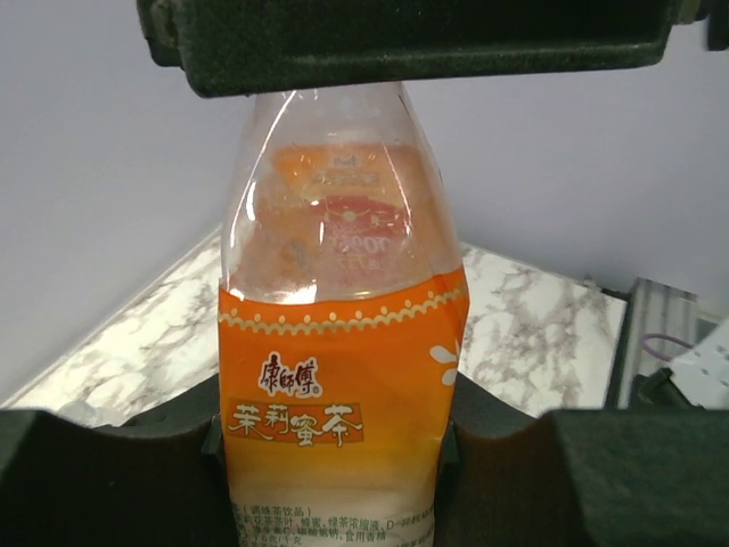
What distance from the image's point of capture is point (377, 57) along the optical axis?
0.064 meters

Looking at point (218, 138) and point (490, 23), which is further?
point (218, 138)

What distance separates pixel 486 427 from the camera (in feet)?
0.223

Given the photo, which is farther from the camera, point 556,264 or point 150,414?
point 556,264

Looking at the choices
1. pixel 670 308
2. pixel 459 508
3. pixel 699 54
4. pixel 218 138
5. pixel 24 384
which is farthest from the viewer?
pixel 218 138

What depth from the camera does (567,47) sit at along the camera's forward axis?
2.77 inches

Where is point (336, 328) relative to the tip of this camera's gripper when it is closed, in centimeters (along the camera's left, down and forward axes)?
(-0.2, -1.1, -8.0)

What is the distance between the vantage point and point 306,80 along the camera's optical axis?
6.3cm

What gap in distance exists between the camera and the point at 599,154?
0.662 metres

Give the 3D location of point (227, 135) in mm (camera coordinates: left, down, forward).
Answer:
(260, -265, 820)

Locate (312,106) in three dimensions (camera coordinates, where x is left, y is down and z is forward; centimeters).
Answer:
(1.0, -3.0, 7.8)

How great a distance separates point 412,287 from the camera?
7.3cm

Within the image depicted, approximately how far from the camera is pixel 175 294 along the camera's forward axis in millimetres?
749

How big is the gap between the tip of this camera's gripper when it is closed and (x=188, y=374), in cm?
56.6

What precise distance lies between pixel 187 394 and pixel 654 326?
780 mm

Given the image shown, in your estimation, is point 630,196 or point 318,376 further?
point 630,196

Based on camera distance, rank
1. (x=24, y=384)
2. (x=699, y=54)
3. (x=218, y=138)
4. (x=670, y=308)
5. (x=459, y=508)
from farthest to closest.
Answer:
1. (x=218, y=138)
2. (x=670, y=308)
3. (x=24, y=384)
4. (x=699, y=54)
5. (x=459, y=508)

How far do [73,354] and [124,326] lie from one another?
79 mm

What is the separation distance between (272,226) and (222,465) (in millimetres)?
40

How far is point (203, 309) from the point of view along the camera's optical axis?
0.727 meters

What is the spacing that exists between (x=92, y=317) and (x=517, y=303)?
0.681 metres

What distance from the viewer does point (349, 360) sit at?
0.070 meters

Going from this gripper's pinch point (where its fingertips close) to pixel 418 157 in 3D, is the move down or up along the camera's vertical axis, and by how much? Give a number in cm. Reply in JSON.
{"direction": "up", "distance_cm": 4.1}

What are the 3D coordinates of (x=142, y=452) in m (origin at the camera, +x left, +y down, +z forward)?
(0.024, 0.019, 0.047)

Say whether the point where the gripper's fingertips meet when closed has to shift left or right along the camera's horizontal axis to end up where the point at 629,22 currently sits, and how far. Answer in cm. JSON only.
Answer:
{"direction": "right", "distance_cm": 4.9}

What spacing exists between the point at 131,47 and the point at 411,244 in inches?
27.02

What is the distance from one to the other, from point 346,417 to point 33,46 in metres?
0.630
